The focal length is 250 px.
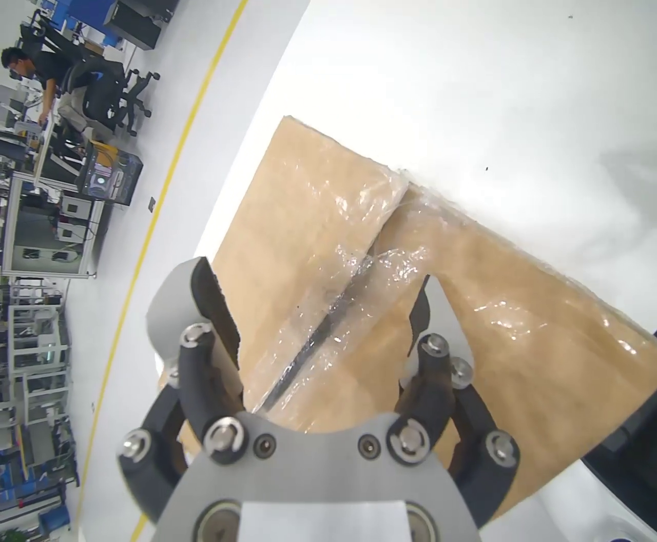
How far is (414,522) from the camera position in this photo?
48 mm

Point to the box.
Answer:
(287, 216)

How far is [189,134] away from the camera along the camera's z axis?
1840 millimetres

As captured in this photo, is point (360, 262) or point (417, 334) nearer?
point (417, 334)

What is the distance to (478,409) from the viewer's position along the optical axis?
0.08 metres

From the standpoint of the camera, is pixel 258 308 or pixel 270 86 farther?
pixel 270 86

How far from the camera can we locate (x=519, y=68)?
0.23 metres

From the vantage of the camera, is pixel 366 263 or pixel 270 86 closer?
pixel 366 263

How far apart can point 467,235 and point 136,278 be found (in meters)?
2.76

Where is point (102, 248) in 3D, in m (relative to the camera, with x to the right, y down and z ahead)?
(-2.670, -0.320, 2.880)

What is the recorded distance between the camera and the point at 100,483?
2733 millimetres

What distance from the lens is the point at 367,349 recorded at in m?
0.13

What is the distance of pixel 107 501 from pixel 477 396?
451.3 centimetres

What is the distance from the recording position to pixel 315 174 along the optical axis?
161mm

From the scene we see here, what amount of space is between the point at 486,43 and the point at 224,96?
73.54 inches

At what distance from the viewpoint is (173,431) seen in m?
0.08

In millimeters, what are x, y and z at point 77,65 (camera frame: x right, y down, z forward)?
(-2159, -1850, 1900)

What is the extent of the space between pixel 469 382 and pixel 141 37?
13.255 ft
